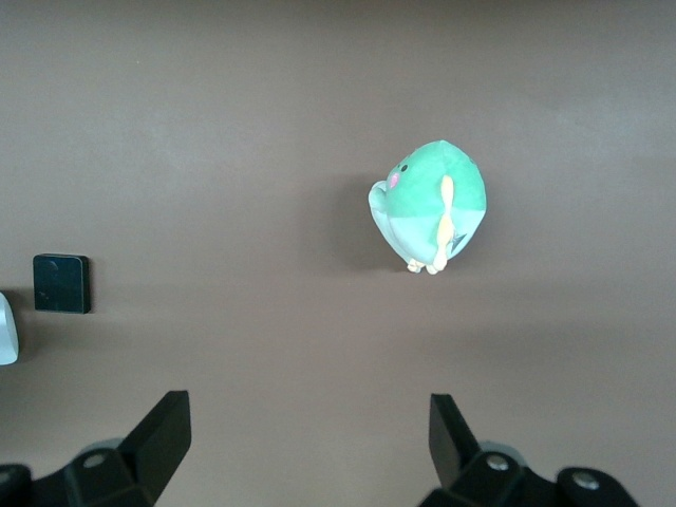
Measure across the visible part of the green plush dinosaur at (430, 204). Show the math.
Real size ≈ 10.7 cm
Opposite edges: (397, 166), (466, 244)
Apparent size = √((466 - 397)² + (244 - 166)²) = 104 px
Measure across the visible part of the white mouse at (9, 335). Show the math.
Real size ≈ 8.5 cm
Opposite edges: (9, 306), (9, 363)
Apparent size = 363 - 306 = 57 px
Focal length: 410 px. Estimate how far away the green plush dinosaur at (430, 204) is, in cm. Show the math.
Distance from the camera = focal length × real size / apparent size = 410 × 10.7 / 104 = 42.2 cm
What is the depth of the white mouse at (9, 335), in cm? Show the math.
Distance from the camera = focal length × real size / apparent size = 410 × 8.5 / 57 = 61.1 cm
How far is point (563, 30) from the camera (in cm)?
54.2
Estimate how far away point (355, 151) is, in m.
0.567
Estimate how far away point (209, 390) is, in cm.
61.8
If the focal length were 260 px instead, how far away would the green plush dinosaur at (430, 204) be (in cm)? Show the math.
Distance from the camera = focal length × real size / apparent size = 260 × 10.7 / 104 = 26.8 cm
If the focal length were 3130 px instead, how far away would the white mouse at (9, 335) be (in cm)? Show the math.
Distance from the camera = focal length × real size / apparent size = 3130 × 8.5 / 57 = 466.8 cm
